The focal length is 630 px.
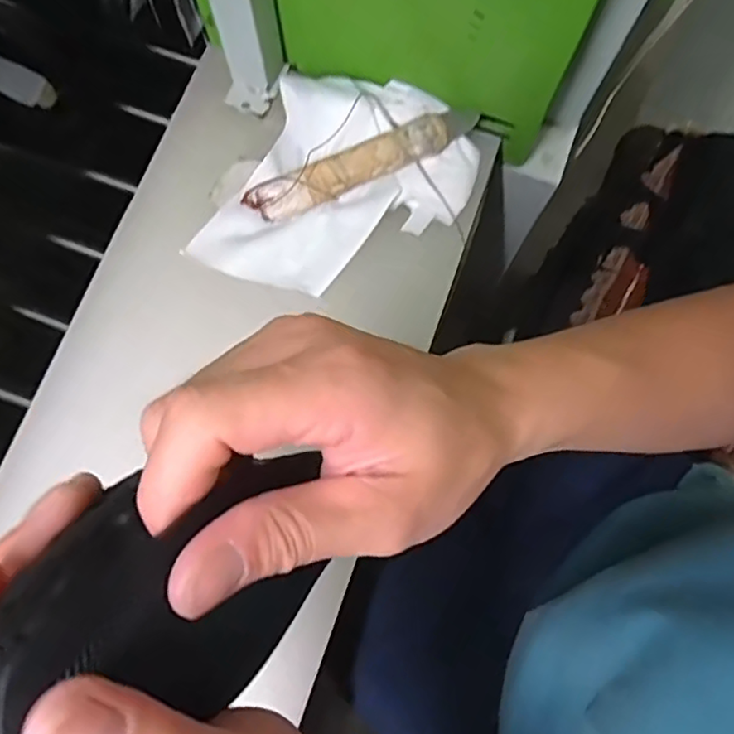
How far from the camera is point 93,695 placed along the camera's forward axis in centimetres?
14.0

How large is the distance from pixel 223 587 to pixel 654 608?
0.720ft

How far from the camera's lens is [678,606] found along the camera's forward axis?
0.928ft

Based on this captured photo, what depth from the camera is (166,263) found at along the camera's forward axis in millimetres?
491

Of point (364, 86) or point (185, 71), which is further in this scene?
point (185, 71)

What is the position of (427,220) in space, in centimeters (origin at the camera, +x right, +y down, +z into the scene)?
(4.3, -10.3, 44.2)

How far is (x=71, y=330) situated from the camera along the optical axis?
1.563 ft

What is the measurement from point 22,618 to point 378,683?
1.286 feet

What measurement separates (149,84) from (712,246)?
577 millimetres

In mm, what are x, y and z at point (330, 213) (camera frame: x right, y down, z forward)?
(-26, -109, 447)

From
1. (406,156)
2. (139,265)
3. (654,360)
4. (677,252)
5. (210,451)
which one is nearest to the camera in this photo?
(210,451)

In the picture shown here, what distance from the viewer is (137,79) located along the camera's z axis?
1.776ft

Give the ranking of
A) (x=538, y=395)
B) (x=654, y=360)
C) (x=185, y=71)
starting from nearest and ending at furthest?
1. (x=538, y=395)
2. (x=654, y=360)
3. (x=185, y=71)

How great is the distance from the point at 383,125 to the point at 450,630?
15.52 inches

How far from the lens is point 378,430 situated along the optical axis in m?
0.188

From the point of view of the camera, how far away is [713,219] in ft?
2.137

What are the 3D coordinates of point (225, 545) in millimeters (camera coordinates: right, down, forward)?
(-38, 49, 171)

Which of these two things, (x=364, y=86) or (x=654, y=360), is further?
(x=364, y=86)

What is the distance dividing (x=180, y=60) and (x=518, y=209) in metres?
0.319

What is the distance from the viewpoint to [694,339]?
0.305 m

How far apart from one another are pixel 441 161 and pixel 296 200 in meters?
0.107

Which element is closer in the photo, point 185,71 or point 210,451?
point 210,451

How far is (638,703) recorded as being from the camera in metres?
0.291
